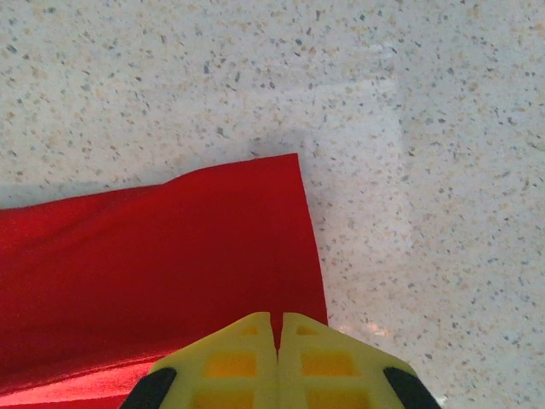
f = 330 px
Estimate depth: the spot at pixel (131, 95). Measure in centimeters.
16.8 centimeters.
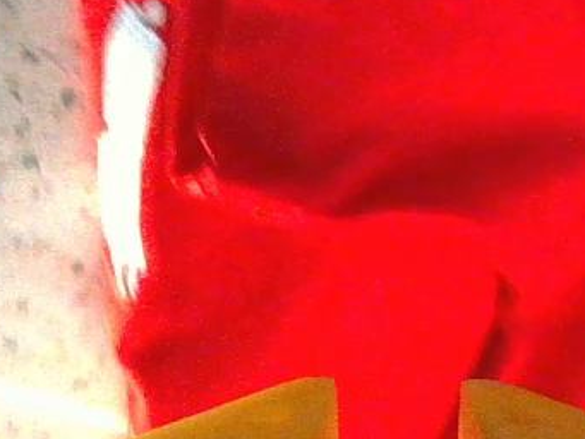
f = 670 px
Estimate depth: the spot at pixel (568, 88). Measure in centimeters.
14.8 centimeters.
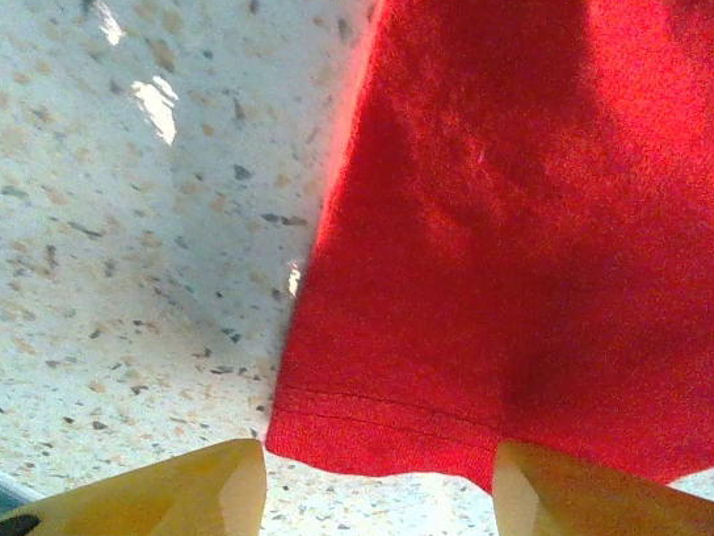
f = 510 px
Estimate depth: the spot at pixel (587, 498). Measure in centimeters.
6.7 centimeters.
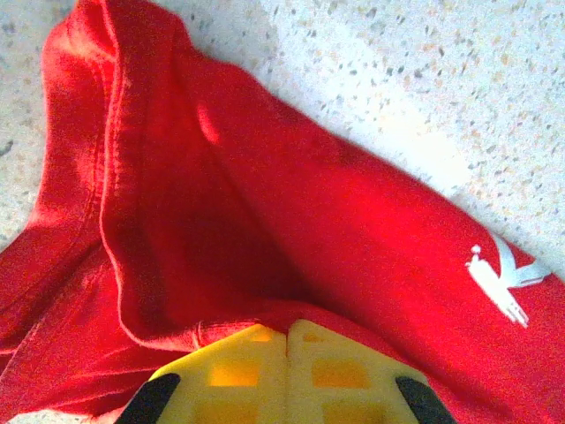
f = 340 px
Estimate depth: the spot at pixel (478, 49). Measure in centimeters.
13.4 centimeters.
